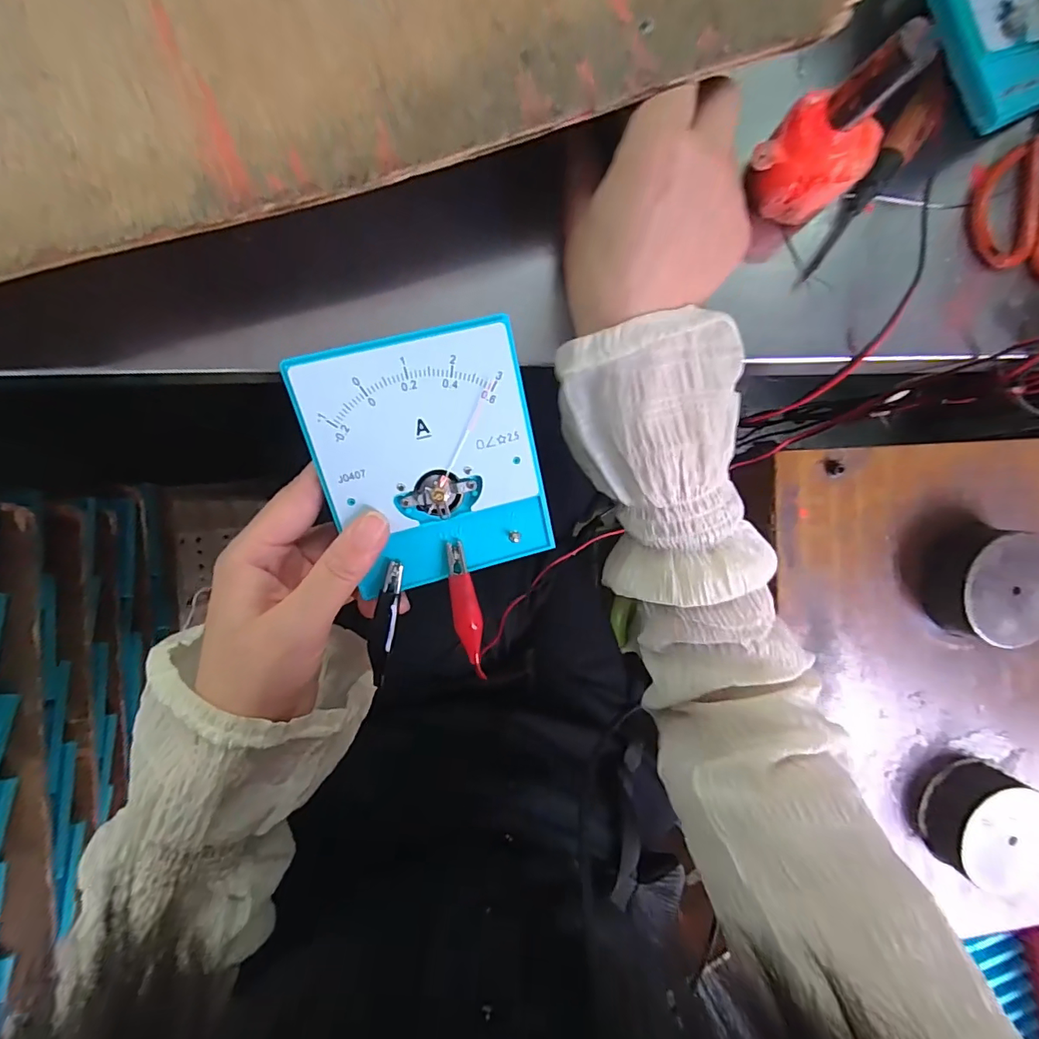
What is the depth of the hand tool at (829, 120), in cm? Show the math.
Edges: (933, 33), (752, 213)
Actual size across the view ≈ 11.7 cm
Size in pixels = √((933 - 752)² + (213 - 33)²) = 255 px
Focal length ≈ 490 px
Distance from the camera = focal length × actual size / size in pixels = 490 × 11.7 / 255 = 22.5 cm
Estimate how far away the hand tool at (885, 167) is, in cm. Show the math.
Edges: (943, 77), (800, 284)
Actual size across the view ≈ 13.6 cm
Size in pixels = √((943 - 800)² + (284 - 77)²) = 252 px
Distance from the camera = focal length × actual size / size in pixels = 490 × 13.6 / 252 = 26.4 cm
